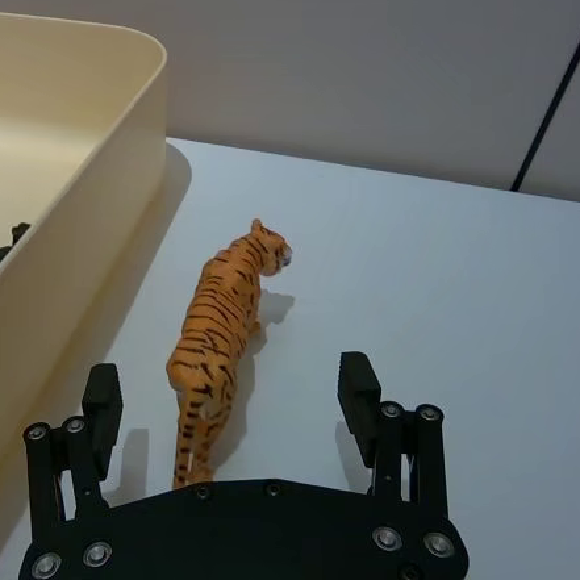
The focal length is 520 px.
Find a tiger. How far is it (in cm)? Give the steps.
Location: (225, 311)
Edge pixels: (174, 462), (260, 222)
Apparent size = √((260 − 174)² + (462 − 222)²) = 255 px
Real size ≈ 10.1 cm
Distance from the camera = focal length × real size / apparent size = 520 × 10.1 / 255 = 20.6 cm
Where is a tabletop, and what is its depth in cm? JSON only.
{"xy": [482, 291], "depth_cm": 26.5}
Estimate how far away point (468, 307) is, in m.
0.26
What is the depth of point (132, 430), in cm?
20.6
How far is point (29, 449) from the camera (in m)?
0.14
